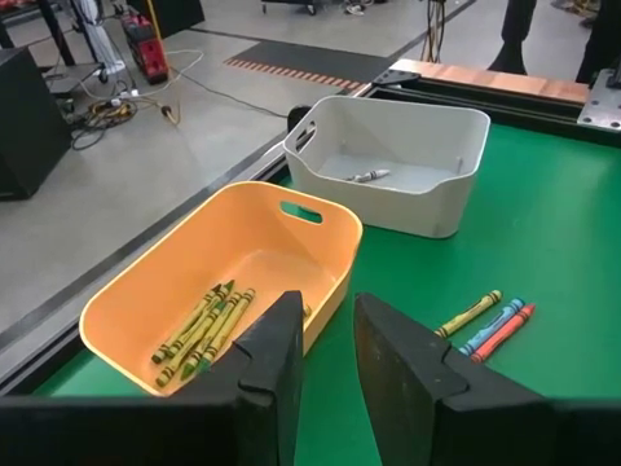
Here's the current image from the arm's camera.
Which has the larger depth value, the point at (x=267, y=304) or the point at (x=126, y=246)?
point at (x=126, y=246)

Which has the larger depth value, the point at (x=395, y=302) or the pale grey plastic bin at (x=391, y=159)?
pale grey plastic bin at (x=391, y=159)

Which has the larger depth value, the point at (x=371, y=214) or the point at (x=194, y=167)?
point at (x=194, y=167)

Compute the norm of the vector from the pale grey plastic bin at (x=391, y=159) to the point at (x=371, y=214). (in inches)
4.9

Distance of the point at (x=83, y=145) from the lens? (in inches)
96.0

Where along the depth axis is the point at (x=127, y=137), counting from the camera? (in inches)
97.6

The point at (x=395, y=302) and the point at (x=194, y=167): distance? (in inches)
76.4

